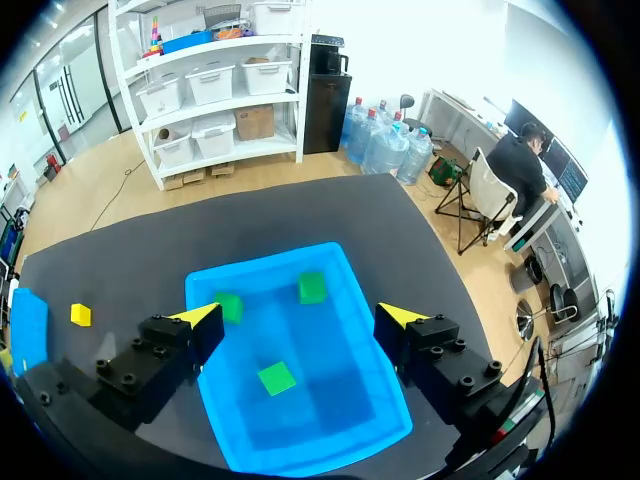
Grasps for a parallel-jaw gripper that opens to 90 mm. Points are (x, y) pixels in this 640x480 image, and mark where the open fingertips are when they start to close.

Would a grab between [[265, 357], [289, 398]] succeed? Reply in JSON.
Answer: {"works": true}

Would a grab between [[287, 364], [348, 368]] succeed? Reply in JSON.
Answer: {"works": false, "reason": "finger_hits_object"}

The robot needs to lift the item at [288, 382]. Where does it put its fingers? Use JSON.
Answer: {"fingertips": [[257, 386], [298, 368]]}

